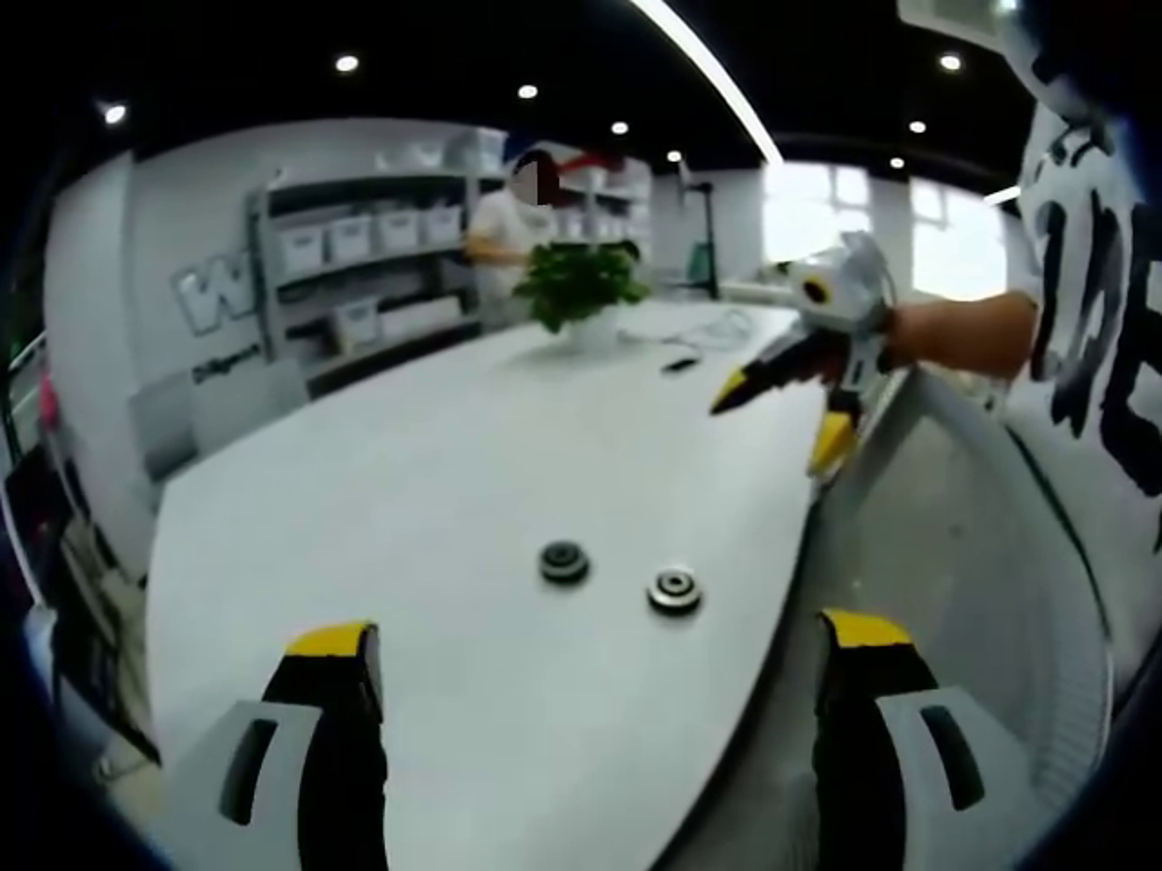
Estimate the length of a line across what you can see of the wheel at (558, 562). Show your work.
Real size ≈ 4.1 cm
Edges: (540, 562), (589, 562)
Size in pixels = 589 - 540 = 49 px
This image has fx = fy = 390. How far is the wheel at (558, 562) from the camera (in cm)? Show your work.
Distance from the camera = focal length · real size / size in pixels = 390 · 4.1 / 49 = 32.6 cm
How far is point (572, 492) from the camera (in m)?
0.439
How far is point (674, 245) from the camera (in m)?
4.163
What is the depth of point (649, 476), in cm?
45.7
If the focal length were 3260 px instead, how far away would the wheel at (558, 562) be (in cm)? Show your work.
Distance from the camera = focal length · real size / size in pixels = 3260 · 4.1 / 49 = 272.8 cm
